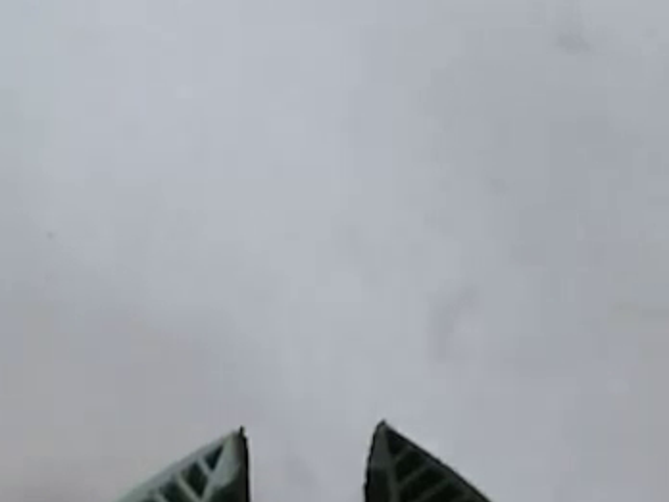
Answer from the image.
how far away is the spot at x=456, y=364 from the camera in this shot
Answer: 16.9 cm
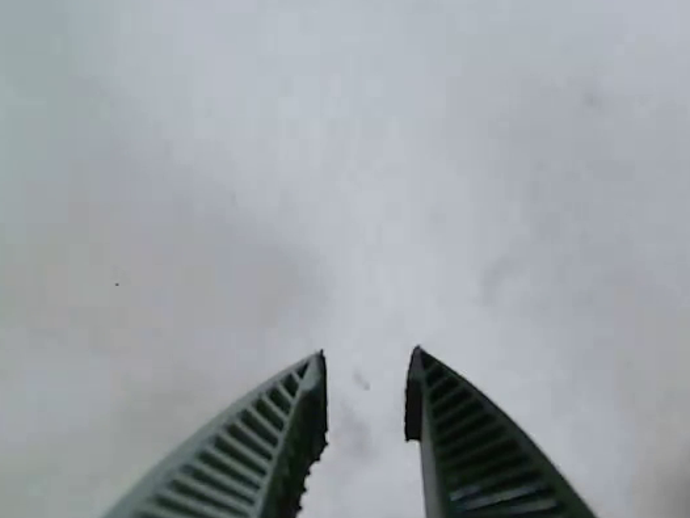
how far away is the spot at x=402, y=72 from the camera in this shot
Answer: 17.3 cm
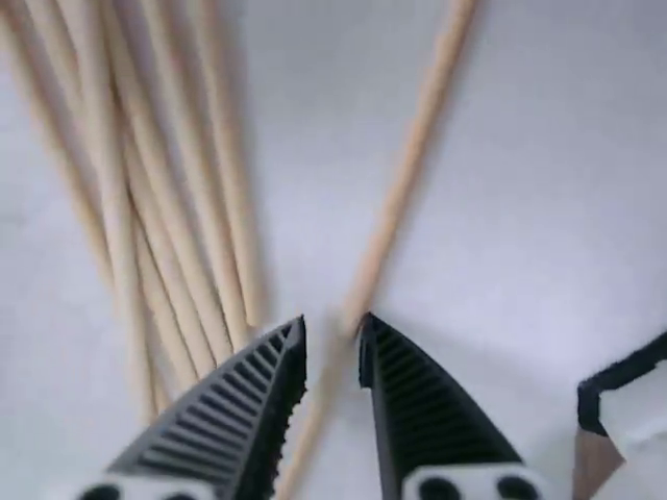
how far away is the spot at x=465, y=474 from the camera in this shot
Answer: 8.0 cm
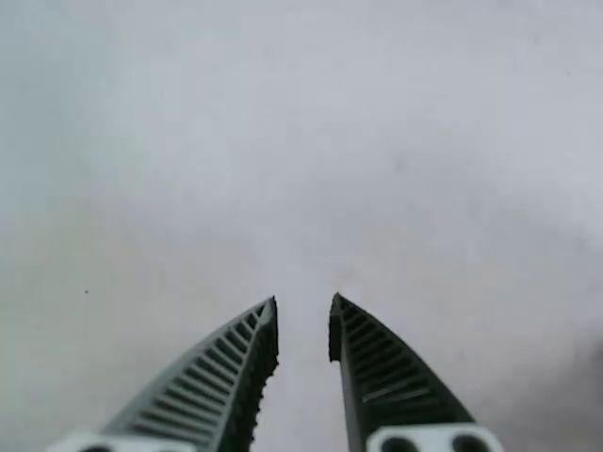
how far away is the spot at x=91, y=408 from the camera in this shot
Answer: 16.8 cm
